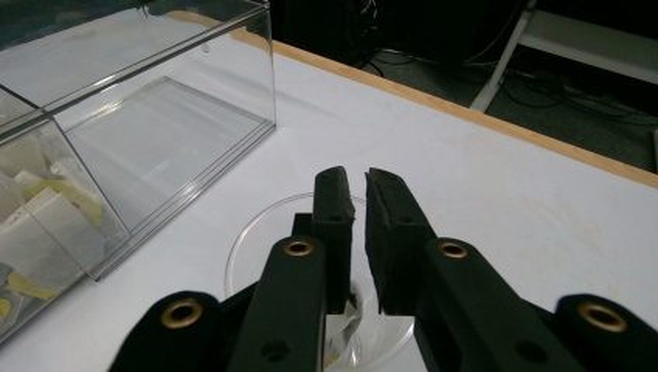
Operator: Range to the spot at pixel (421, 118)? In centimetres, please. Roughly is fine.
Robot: approximately 34 centimetres
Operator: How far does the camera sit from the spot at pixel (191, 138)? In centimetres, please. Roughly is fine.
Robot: approximately 22 centimetres
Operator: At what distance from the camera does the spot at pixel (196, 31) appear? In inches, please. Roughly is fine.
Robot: approximately 11 inches
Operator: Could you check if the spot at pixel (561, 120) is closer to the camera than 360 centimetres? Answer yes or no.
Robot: yes
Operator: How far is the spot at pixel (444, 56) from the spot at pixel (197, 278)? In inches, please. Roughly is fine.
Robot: approximately 68 inches
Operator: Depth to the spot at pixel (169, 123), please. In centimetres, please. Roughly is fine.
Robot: approximately 20 centimetres
